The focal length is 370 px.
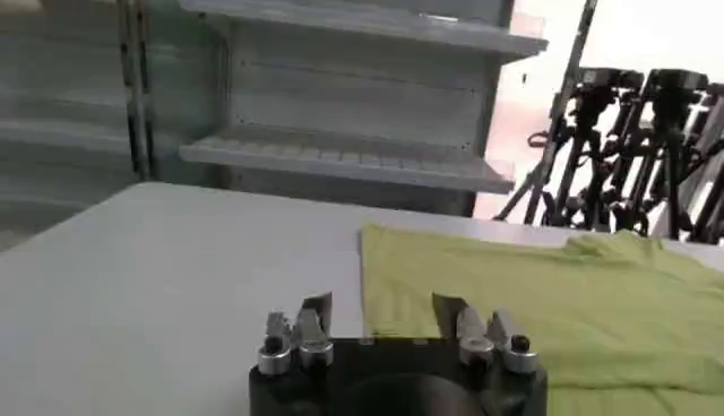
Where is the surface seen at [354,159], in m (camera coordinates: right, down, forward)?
(-0.024, -0.147, 1.046)

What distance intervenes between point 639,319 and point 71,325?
46.9cm

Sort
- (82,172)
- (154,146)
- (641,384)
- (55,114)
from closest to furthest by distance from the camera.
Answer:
(641,384), (154,146), (55,114), (82,172)

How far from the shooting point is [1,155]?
1.25 meters

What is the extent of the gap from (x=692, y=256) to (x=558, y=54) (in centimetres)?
105.3

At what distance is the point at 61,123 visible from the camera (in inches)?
40.69

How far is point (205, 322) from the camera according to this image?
0.892 ft

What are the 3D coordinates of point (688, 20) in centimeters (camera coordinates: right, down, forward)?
(125.0, -73.8, 143.1)

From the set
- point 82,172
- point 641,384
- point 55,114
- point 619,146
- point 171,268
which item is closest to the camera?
point 641,384

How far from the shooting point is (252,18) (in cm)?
88.2

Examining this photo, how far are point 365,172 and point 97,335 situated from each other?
2.607 ft

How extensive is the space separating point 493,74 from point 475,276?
107.9cm

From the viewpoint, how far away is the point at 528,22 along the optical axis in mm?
1226

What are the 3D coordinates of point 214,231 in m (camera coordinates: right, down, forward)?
(-0.164, 0.020, 0.410)

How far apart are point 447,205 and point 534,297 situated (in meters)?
1.04

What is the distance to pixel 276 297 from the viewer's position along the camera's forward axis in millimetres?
311

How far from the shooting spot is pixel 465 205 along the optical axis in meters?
1.39

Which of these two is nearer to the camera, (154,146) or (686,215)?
(154,146)

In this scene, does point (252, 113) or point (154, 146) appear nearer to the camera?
point (154, 146)

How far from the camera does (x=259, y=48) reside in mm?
1214

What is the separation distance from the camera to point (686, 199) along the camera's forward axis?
1374 millimetres

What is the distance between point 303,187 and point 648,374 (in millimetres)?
1172

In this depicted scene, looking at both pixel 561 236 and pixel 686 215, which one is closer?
pixel 561 236
